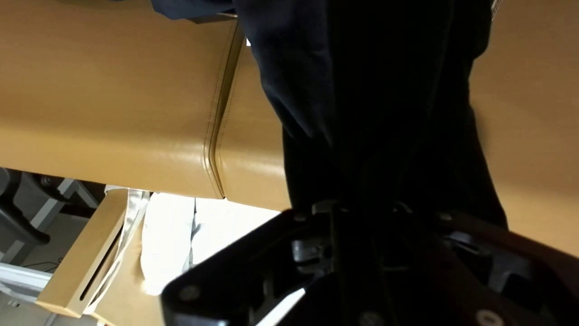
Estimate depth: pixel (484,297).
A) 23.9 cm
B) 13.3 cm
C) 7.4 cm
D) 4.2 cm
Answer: C
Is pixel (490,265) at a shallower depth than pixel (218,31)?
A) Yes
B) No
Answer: A
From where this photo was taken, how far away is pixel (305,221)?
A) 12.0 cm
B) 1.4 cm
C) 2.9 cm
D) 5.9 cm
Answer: A
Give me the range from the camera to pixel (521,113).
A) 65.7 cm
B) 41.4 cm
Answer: B
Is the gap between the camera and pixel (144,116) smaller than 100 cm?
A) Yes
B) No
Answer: A
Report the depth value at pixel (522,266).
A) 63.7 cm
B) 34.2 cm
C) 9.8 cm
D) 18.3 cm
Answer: C
